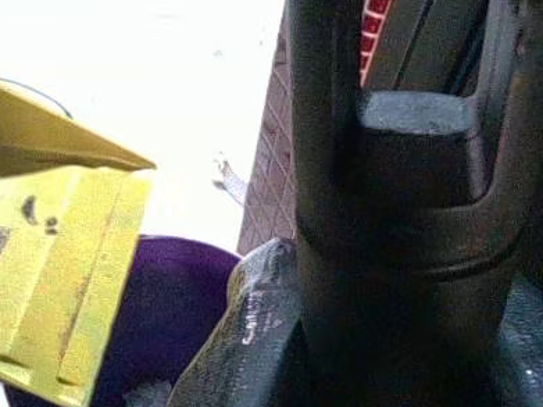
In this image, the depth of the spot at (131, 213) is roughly 63.7 centimeters.
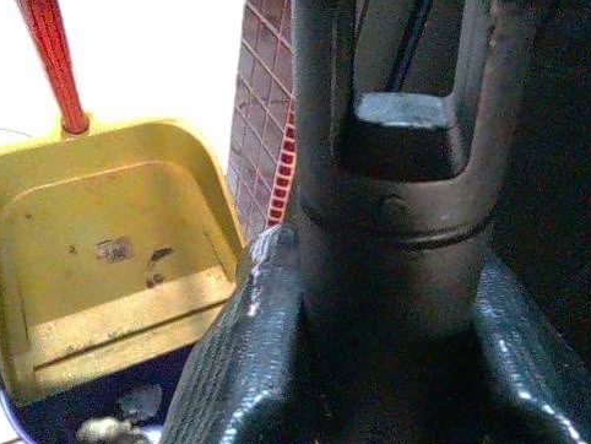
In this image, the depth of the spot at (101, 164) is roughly 60.7 centimeters.
